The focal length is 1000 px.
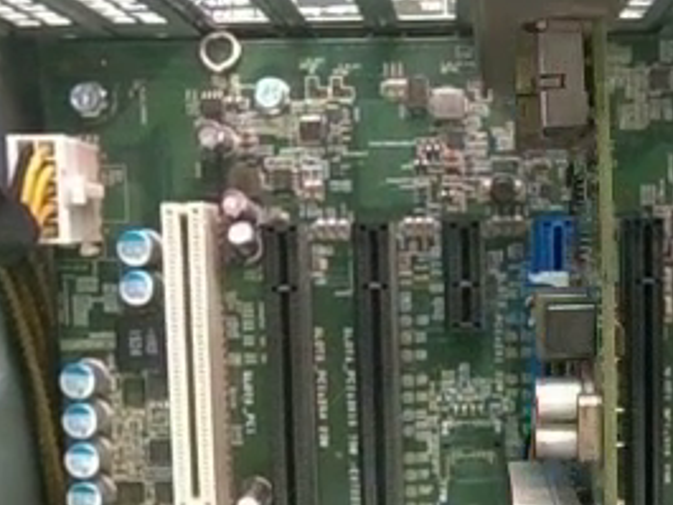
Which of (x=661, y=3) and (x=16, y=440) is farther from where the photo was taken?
(x=16, y=440)

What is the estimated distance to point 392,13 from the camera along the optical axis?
219 millimetres

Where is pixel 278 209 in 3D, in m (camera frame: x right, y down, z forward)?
(-0.013, -0.010, 0.237)

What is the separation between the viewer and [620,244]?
8.79 inches

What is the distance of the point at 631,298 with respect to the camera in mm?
221

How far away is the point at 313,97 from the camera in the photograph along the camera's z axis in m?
0.237

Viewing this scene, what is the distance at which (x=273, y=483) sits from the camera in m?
0.236

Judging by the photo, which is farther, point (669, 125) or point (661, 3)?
point (669, 125)

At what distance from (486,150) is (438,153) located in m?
0.011

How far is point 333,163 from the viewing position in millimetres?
236

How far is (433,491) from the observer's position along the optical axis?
0.232 metres

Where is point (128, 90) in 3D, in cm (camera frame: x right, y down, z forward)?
(-4.6, -3.6, 24.2)

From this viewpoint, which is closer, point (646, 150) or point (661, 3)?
point (661, 3)

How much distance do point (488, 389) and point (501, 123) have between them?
0.062m

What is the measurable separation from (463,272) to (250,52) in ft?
0.231

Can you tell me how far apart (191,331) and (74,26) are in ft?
0.229

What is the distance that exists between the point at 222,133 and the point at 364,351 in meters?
0.058

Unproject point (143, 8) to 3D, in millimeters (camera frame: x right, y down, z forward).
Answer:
(-38, -49, 215)

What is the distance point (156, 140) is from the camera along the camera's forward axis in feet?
0.790

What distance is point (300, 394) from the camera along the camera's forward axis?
23.6 cm

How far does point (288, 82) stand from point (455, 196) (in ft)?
0.152
